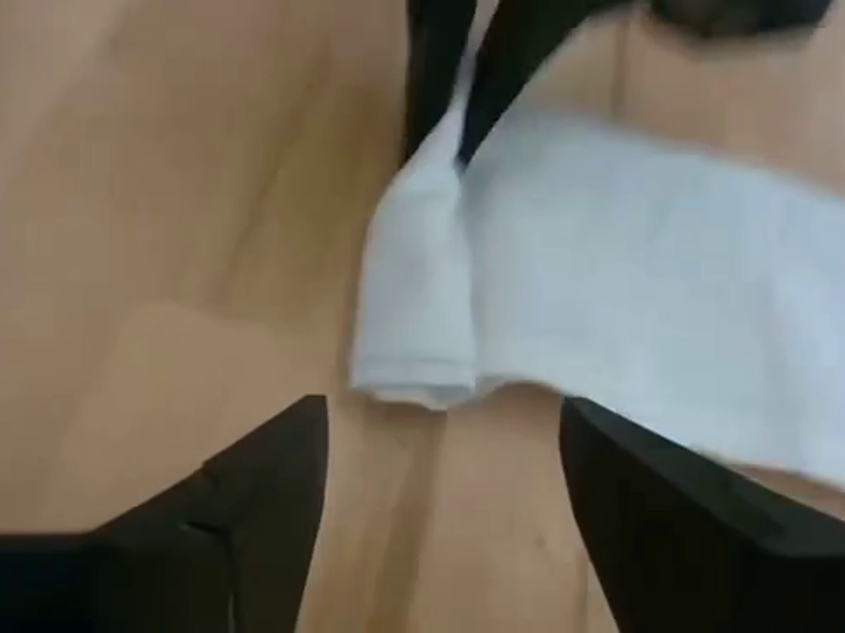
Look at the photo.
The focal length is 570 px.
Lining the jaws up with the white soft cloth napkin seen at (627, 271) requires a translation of 2.7 inches right and 0.1 inches up.
